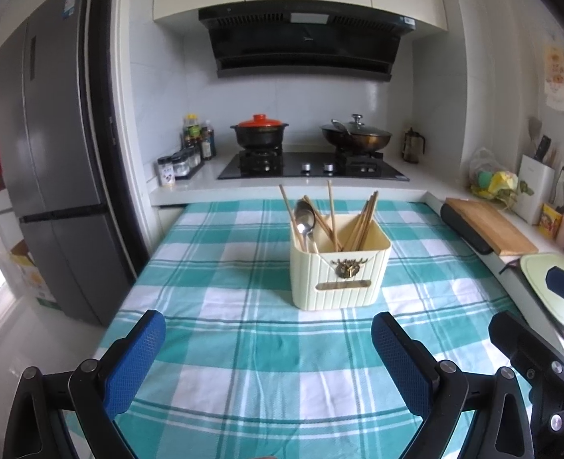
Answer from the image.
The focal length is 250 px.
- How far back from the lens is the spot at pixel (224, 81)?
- The camera is 112.7 centimetres from the spot at pixel (224, 81).
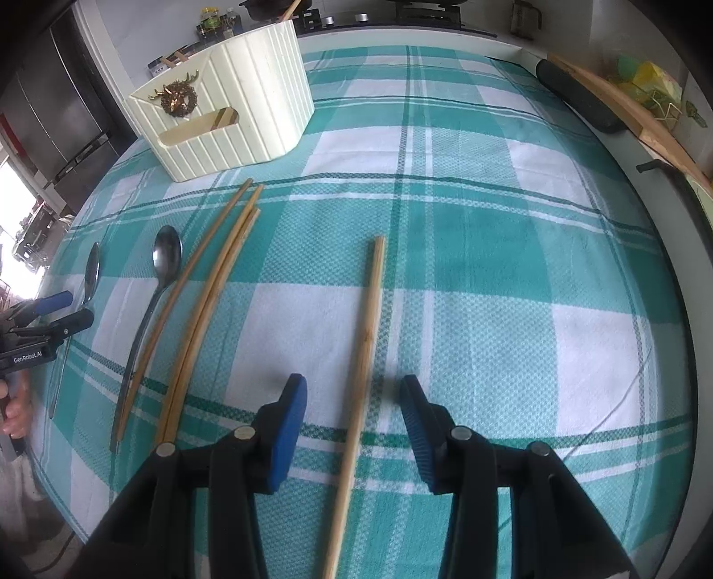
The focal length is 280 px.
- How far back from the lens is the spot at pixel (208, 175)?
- The camera is 23.1 centimetres from the spot at pixel (208, 175).
